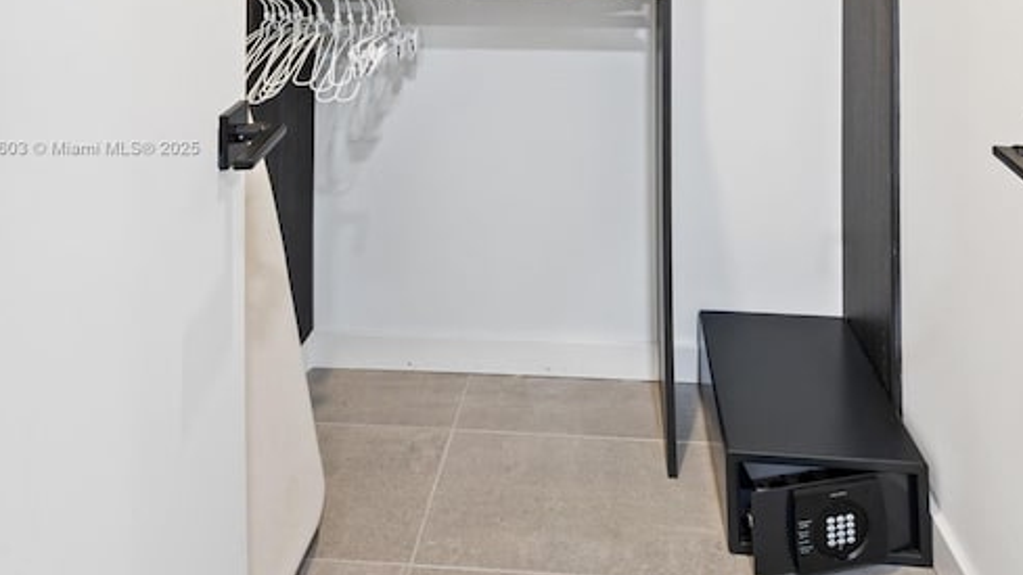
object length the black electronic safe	0.5 meters
